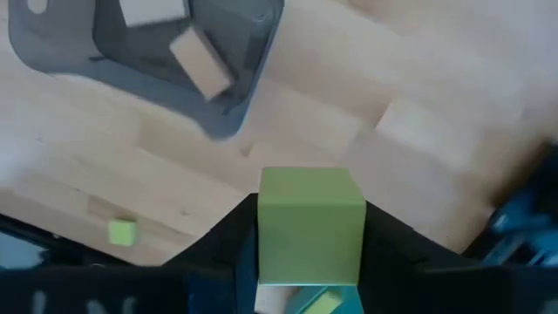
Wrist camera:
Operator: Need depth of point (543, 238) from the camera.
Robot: 0.306 m
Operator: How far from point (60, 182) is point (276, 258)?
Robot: 0.418 m
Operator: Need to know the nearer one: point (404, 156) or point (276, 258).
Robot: point (276, 258)
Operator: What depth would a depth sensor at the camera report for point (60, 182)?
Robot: 0.380 m
